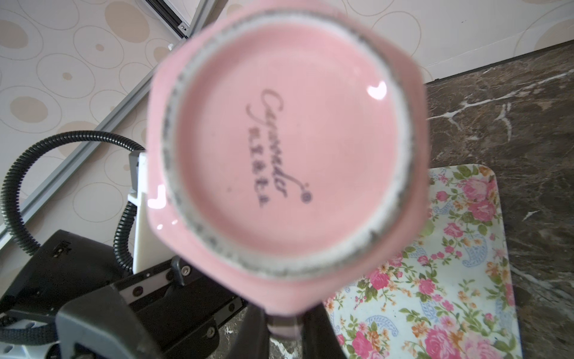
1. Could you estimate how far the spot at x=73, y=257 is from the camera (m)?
The spot at x=73, y=257 sits about 0.159 m away.
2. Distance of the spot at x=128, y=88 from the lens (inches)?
23.6 in from the camera.
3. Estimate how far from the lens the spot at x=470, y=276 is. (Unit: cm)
It's roughly 22.4 cm from the lens.
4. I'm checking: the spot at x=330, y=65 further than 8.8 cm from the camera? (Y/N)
N
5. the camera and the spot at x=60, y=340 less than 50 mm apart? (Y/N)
N
